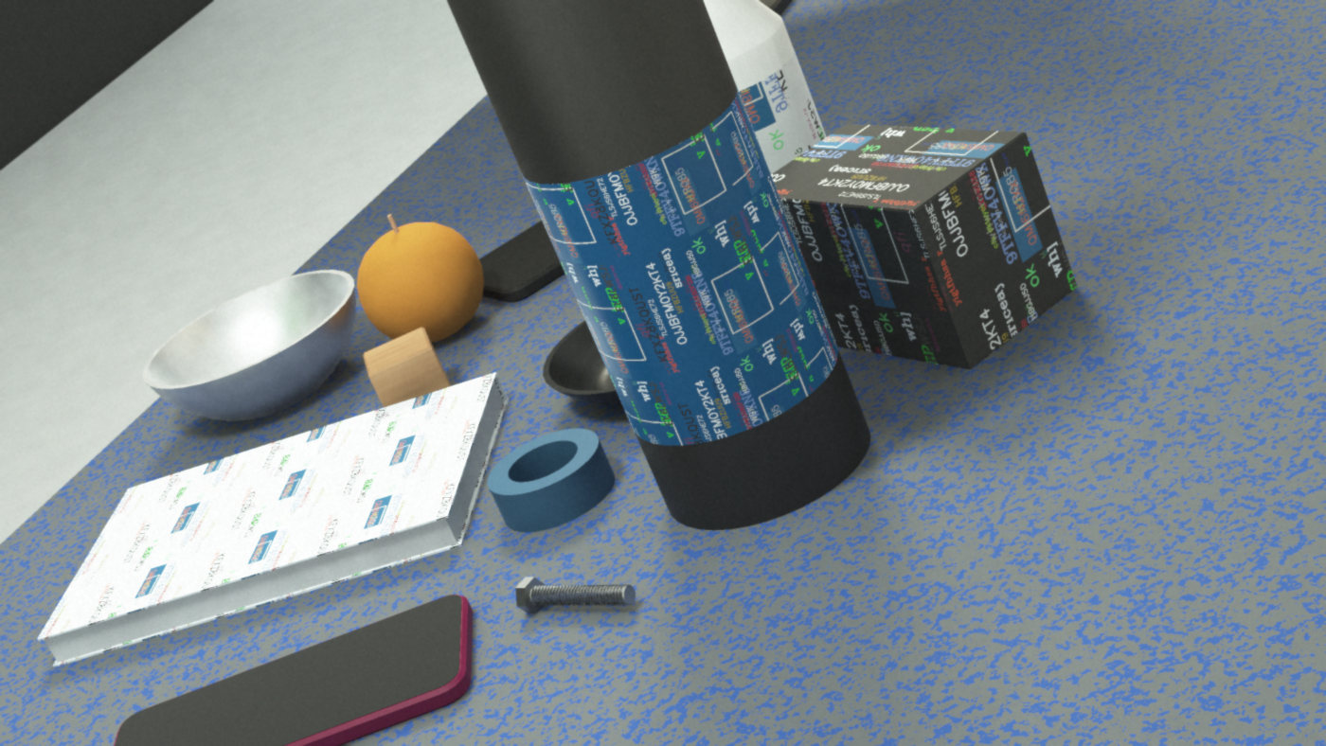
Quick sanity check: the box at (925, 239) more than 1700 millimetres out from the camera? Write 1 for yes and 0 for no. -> 0
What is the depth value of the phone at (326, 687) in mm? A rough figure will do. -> About 868 millimetres
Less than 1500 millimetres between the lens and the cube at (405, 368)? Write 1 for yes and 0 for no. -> 1
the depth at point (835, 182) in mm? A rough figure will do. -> About 951 millimetres
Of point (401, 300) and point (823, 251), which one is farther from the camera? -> Point (401, 300)
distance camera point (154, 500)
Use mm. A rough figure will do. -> About 1088 millimetres
